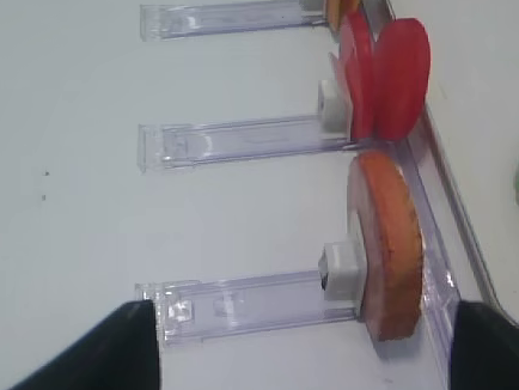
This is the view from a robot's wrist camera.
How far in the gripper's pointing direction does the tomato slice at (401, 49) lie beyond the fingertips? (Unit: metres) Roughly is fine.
0.27 m
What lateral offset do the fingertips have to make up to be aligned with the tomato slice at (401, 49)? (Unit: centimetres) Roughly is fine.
right: 6 cm
